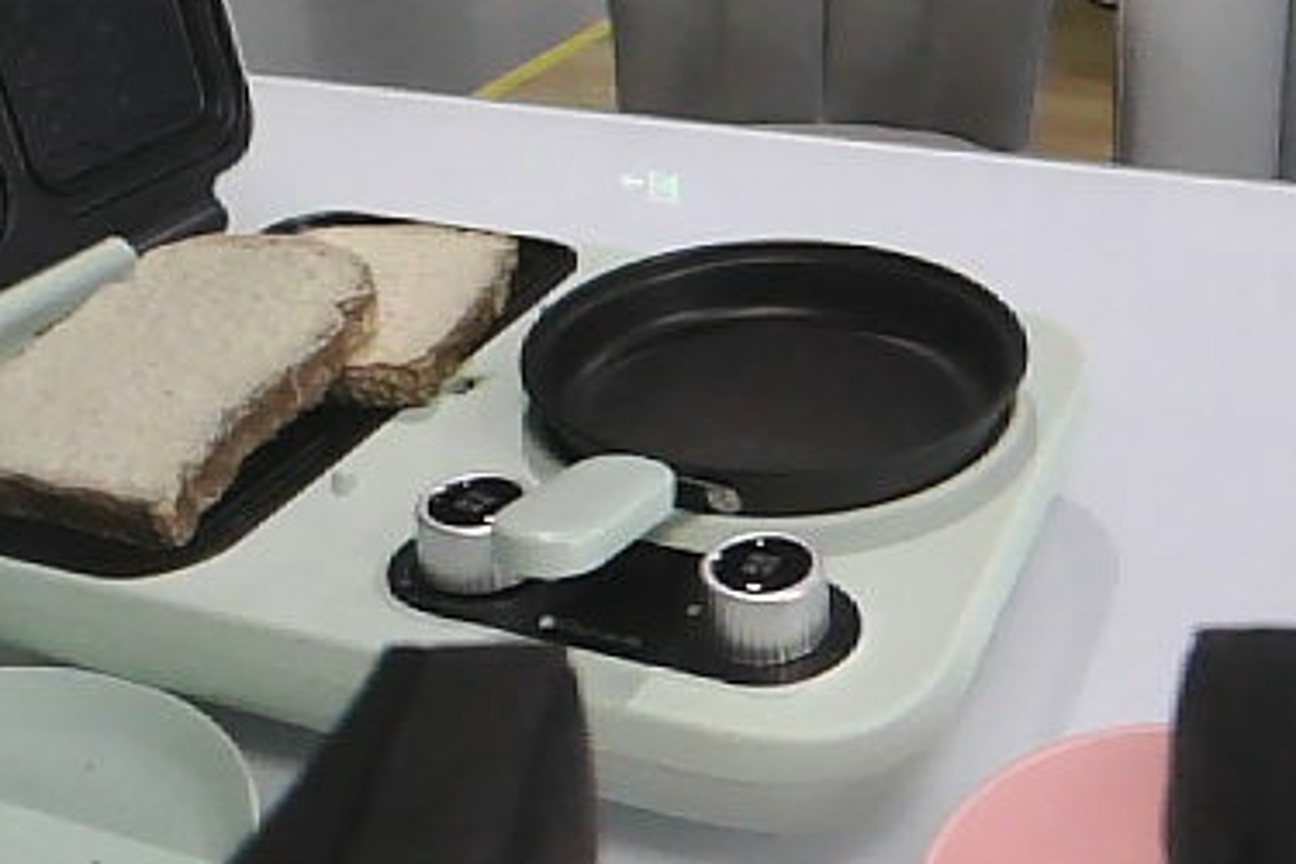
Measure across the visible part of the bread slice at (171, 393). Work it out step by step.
True span ≈ 13.3 cm
Endpoints: (6, 510), (362, 260)
Apparent span = √((362 - 6)² + (510 - 260)²) = 435 px
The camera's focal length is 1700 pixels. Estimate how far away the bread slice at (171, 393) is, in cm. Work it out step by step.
Distance = focal length · true span / apparent span = 1700 · 13.3 / 435 = 52.0 cm
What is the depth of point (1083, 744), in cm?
39.5
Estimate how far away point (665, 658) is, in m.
0.43
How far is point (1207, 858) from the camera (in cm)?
10.2
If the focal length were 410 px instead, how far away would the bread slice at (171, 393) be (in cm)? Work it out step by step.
Distance = focal length · true span / apparent span = 410 · 13.3 / 435 = 12.5 cm
